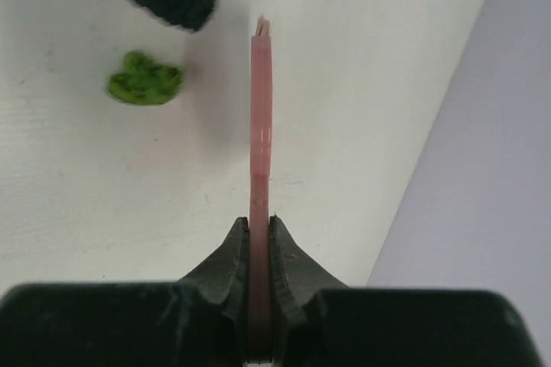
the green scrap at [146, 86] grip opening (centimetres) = 4
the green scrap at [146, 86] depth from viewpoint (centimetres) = 22
